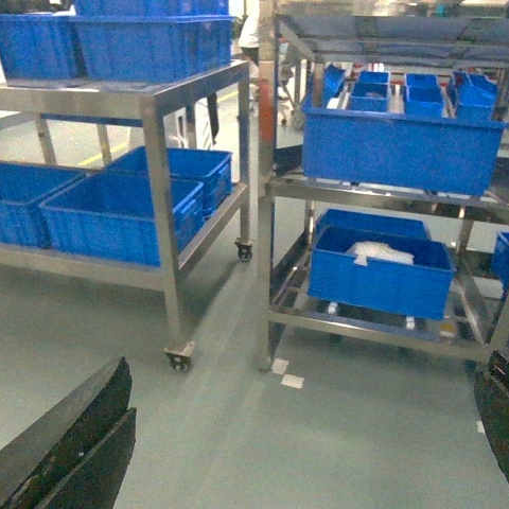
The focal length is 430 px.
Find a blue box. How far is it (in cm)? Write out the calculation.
Location: (411, 291)
Edge pixels: (312, 260), (449, 283)
Span in pixels = √((449 − 312)² + (283 − 260)²) = 139 px
Real span ≈ 40.6 cm
Depth = focal length × real span ÷ span in pixels = 430 × 40.6 ÷ 139 = 125.6 cm
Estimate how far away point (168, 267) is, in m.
1.24
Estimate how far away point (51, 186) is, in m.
1.66
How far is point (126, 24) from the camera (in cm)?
121.6
